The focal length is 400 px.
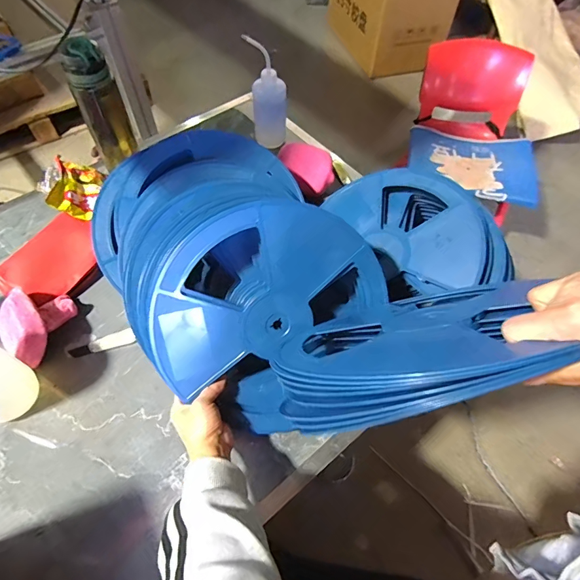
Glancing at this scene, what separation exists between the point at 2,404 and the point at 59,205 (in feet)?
1.171

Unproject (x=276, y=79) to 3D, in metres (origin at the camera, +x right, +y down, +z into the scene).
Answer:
(-0.028, -0.434, 0.829)

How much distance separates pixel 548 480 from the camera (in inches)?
38.91

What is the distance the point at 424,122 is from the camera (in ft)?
4.141

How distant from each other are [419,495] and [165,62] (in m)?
2.156

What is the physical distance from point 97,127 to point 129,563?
0.718m

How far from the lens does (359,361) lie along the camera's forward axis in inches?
19.12

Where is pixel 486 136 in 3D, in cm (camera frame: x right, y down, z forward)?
(62.0, -48.6, 127.2)

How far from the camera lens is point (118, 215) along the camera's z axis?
66.1 centimetres

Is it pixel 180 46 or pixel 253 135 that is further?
pixel 180 46

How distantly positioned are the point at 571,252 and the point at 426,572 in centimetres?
112.8

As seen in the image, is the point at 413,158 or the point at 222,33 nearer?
the point at 413,158

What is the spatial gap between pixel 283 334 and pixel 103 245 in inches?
13.55

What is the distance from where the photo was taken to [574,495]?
38.18 inches

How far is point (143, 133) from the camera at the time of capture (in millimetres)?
1279

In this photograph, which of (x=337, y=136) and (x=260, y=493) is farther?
(x=337, y=136)

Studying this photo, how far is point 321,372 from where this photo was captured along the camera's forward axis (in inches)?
19.53

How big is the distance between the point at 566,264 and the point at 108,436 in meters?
1.440

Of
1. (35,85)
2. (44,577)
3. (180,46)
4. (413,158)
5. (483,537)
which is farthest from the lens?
(180,46)

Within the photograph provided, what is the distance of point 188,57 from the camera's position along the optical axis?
6.695 feet

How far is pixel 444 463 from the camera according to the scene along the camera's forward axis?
1001 millimetres

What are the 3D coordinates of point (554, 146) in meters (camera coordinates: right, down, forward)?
(1.126, -0.608, 1.710)

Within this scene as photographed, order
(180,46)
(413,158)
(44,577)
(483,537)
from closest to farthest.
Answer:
1. (44,577)
2. (483,537)
3. (413,158)
4. (180,46)
